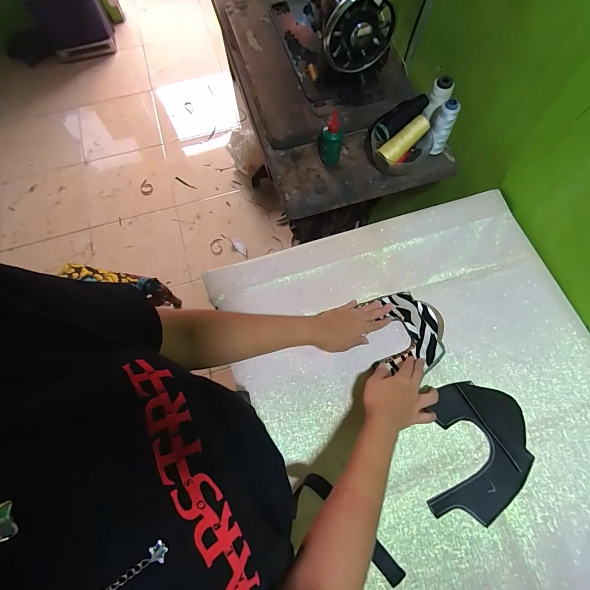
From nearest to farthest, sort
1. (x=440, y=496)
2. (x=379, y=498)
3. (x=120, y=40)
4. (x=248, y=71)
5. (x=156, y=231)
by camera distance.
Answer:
(x=379, y=498), (x=440, y=496), (x=248, y=71), (x=156, y=231), (x=120, y=40)

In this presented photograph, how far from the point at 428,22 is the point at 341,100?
0.790 feet

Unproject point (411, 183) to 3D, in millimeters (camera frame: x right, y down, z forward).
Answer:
(254, -243, 746)

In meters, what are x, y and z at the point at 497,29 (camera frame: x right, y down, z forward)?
(0.360, -0.472, 0.607)

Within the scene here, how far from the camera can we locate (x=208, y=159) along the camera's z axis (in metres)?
1.716

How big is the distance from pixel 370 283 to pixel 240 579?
0.506m

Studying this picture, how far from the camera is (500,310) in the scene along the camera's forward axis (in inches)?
24.19

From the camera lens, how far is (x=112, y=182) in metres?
1.666

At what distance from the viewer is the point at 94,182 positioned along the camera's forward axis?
1666 mm

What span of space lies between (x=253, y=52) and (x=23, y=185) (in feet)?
4.513

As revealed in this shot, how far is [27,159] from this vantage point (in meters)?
1.629

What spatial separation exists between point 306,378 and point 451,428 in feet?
0.796

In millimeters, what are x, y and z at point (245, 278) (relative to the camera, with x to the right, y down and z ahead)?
(-92, -30, 638)

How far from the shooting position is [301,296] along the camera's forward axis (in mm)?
630

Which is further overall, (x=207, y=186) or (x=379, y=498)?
(x=207, y=186)

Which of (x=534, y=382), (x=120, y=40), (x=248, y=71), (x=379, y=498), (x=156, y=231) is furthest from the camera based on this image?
(x=120, y=40)

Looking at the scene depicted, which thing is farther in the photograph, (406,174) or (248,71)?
(248,71)

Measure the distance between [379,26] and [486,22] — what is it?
19.2 cm

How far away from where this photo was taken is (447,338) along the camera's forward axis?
60.0cm

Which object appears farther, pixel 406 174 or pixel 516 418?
pixel 406 174

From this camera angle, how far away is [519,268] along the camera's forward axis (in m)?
0.641

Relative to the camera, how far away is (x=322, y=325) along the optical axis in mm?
508

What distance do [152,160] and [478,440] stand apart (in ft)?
5.834
